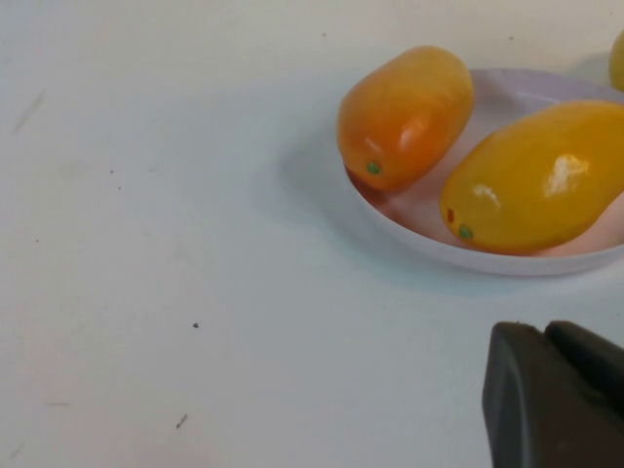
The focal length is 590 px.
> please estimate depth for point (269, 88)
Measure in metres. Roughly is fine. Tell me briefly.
Approximately 0.46 m.
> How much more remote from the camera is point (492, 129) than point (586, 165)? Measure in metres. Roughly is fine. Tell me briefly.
by 0.12 m
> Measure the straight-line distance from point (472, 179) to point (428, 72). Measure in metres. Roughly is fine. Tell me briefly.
Approximately 0.08 m.
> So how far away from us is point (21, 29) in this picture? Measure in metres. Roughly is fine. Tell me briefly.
Roughly 0.61 m from the viewpoint.
